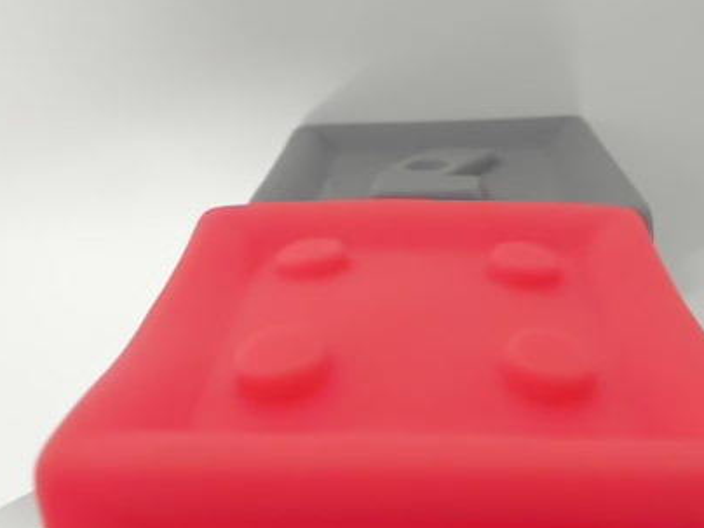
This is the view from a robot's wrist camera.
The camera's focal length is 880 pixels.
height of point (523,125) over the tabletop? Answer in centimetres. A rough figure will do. 0 centimetres
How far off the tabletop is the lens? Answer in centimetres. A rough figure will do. 16 centimetres
